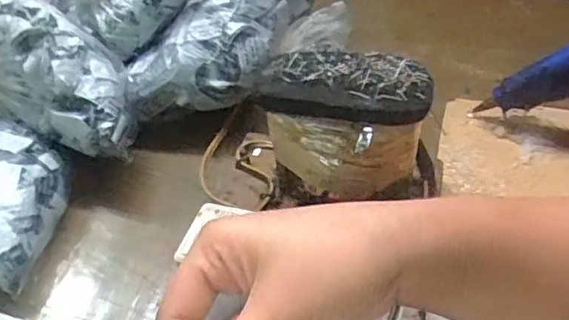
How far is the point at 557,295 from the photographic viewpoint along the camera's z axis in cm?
25.8

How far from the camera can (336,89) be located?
32.4 centimetres

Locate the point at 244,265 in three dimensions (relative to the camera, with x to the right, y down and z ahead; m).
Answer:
(-0.016, 0.043, 0.237)

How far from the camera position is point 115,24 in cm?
48.5

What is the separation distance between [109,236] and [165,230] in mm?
42

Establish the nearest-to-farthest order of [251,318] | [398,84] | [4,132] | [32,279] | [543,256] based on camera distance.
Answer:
[251,318] → [543,256] → [398,84] → [32,279] → [4,132]

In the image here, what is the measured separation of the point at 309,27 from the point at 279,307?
0.323m

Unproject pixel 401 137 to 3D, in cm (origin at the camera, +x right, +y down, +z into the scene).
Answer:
(6.8, -1.3, 33.3)

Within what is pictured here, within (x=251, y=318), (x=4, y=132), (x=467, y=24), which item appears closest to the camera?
(x=251, y=318)

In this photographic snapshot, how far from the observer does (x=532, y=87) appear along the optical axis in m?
0.427

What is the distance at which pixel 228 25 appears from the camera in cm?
45.7

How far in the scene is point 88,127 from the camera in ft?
1.390

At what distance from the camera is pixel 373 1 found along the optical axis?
672mm

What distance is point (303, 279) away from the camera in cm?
22.8

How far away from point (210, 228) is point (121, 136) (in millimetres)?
211

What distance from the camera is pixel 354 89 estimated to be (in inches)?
12.70

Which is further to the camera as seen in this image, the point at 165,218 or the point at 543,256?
the point at 165,218

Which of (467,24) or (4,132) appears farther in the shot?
(467,24)

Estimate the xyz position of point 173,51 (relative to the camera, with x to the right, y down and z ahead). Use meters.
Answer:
(-0.089, -0.088, 0.466)

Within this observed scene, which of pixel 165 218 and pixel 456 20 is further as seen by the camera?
pixel 456 20

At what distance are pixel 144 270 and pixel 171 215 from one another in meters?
0.049

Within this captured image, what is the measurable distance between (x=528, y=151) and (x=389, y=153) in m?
0.165

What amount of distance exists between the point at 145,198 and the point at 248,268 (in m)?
0.241
